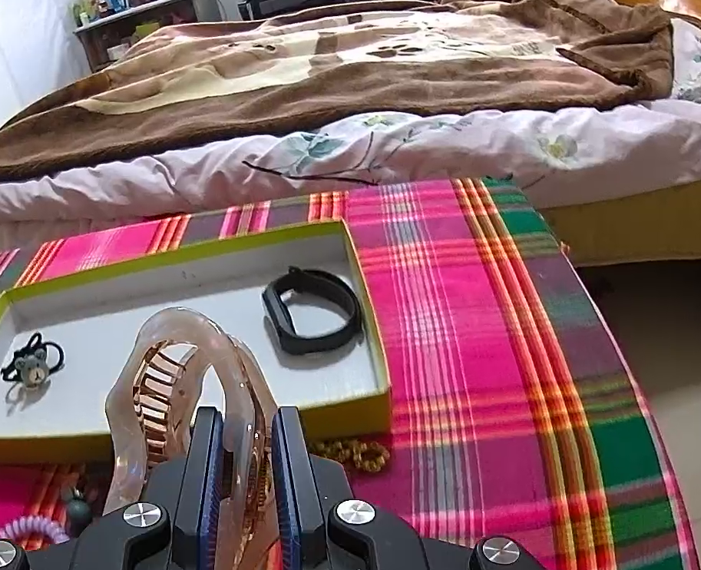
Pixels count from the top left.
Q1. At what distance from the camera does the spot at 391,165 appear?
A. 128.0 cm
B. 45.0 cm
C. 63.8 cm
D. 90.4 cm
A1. C.

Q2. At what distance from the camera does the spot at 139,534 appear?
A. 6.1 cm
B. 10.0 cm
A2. A.

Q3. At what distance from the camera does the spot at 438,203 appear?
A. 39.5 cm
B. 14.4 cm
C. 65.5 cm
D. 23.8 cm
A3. A.

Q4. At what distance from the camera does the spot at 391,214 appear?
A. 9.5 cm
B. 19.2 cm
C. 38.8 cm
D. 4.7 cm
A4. C.

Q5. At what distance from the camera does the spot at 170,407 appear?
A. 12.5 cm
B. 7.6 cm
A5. A.

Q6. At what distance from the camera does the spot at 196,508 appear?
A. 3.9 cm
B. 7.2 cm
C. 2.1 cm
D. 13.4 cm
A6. B.

